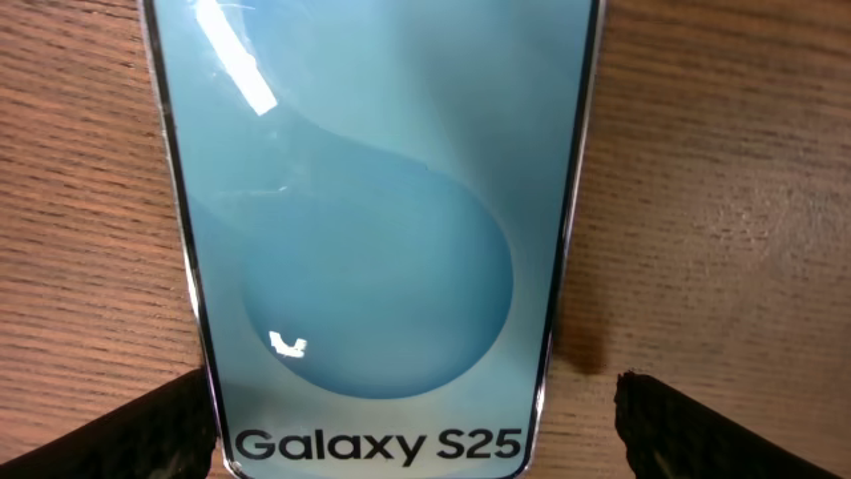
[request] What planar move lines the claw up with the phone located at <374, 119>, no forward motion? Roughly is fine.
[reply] 8 mm left and 59 mm up.
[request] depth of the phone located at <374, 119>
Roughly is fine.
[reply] Maybe 71 mm.
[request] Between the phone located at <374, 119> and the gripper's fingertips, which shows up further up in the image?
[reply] In the image, the phone located at <374, 119> appears further up.
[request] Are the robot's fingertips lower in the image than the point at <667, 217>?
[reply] Yes.
